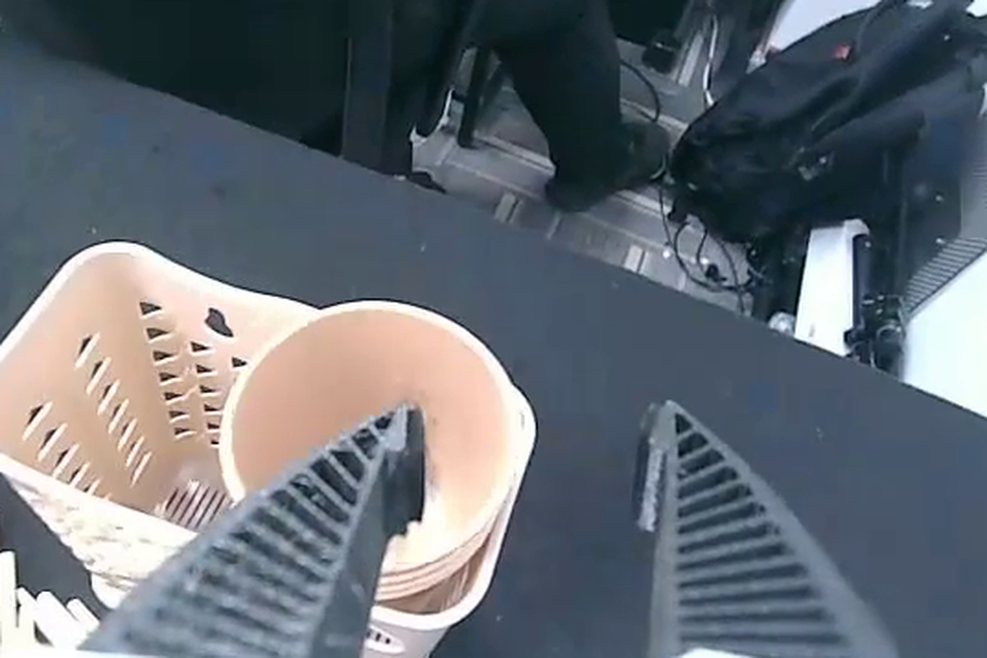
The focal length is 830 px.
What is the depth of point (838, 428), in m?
0.430
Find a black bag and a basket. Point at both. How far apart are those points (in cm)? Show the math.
Black bag: pixel (798, 148), depth ≈ 123.1 cm
Basket: pixel (92, 408), depth ≈ 28.0 cm
Gap in the image plane ≈ 65.1 cm
Depth gap = 123.1 - 28.0 = 95.1 cm
Distance = √(gap in the image plane² + depth gap²) = √(65.1² + 95.1²) = 115.2 cm
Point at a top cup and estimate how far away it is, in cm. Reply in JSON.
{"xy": [363, 360], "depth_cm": 23.2}
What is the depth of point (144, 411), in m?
0.314
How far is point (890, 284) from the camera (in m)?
1.148
